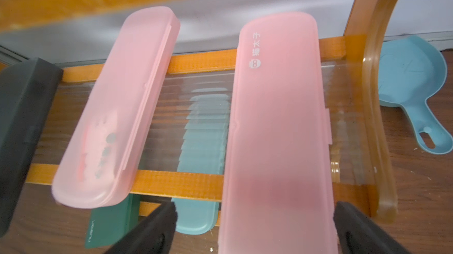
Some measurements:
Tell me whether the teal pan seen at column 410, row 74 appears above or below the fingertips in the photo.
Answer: above
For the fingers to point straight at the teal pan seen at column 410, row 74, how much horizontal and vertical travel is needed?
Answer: right 26.4 centimetres / up 1.7 centimetres
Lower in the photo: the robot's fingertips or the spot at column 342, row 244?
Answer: the spot at column 342, row 244
